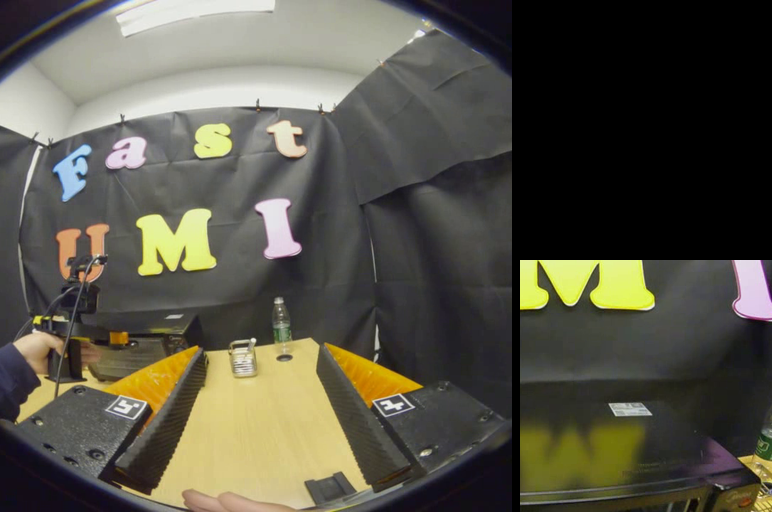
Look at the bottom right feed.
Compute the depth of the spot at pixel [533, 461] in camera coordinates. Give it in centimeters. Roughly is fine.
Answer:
19 cm
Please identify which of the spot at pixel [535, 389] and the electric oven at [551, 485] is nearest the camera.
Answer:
the electric oven at [551, 485]
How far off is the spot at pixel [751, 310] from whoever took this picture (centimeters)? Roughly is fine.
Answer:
63 cm
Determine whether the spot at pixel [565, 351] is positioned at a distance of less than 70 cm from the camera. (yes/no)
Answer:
yes
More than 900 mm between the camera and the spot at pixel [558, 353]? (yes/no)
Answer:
no
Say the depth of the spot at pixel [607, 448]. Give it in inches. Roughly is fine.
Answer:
9 in
